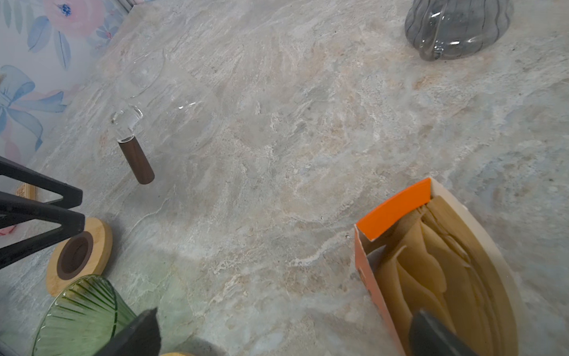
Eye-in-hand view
Query: Could you estimate how far the surface at <388, 308> is from the camera, in centimetres?
Result: 14.3 centimetres
Query: If you measured from the camera, would the orange box at <390, 215> or the surface at <17, 213> be closer?
Result: The orange box at <390, 215>
Query: please estimate depth for the surface at <134, 264>
(in centimetres)
Result: 35.3 centimetres
Query: distance from the surface at <103, 284> to the orange box at <390, 215>, in centimetres?
Result: 26.9 centimetres
Query: How far into the scene is the surface at <205, 122>, counting from the camera, in centimetres?
Result: 42.1 centimetres
Query: Give an estimate of the distance between the surface at <388, 308> and the single coffee filter at <440, 277>. (in centimetres)
Result: 3.1 centimetres
Query: Give me the depth of the single coffee filter at <440, 277>. (in centimetres)
Result: 14.0 centimetres
